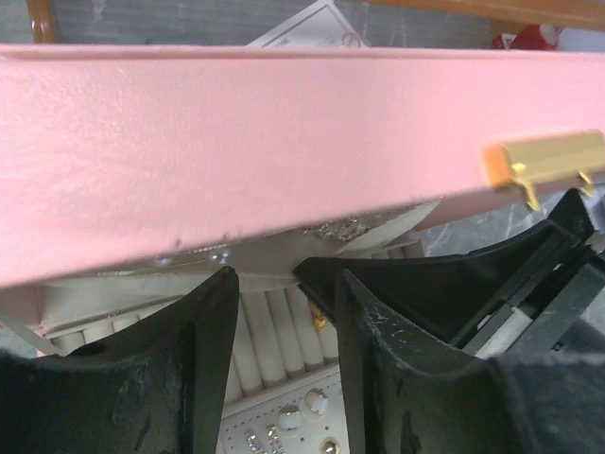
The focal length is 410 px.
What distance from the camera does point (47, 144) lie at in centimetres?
7.5

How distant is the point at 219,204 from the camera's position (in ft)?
0.284

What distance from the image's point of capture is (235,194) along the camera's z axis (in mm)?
88

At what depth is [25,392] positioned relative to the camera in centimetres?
4.3

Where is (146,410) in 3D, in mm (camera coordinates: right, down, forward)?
(-27, 31, 69)

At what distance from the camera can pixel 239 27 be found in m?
0.340

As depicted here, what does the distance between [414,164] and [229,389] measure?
16.9cm

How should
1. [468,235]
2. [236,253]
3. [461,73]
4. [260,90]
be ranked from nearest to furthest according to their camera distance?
[260,90] → [461,73] → [236,253] → [468,235]

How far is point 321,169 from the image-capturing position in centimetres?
9.6

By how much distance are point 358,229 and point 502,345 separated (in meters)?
0.086

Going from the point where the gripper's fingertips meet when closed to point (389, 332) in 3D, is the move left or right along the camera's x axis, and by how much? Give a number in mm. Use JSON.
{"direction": "right", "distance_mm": 25}

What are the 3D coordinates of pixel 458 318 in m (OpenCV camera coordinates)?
(0.065, 0.038, 0.171)

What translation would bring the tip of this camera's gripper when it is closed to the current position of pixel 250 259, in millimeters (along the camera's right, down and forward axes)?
(-19, -2, 52)

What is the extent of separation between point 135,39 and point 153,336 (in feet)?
0.958

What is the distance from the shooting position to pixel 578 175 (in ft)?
0.410

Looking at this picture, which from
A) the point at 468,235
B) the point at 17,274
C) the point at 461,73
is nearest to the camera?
the point at 17,274

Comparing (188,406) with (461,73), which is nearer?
(188,406)

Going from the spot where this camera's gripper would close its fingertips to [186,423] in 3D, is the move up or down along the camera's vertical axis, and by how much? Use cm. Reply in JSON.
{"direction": "down", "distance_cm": 2.6}

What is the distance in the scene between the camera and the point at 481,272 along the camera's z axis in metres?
0.178

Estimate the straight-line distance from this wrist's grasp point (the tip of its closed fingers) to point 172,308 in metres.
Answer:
0.052

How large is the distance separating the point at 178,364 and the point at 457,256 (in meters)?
0.138

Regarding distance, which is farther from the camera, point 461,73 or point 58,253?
point 461,73

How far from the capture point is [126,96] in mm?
82

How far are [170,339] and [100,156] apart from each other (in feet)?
0.128

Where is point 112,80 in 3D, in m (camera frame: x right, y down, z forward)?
(-0.038, -0.029, 0.081)

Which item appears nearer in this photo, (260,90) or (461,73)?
(260,90)
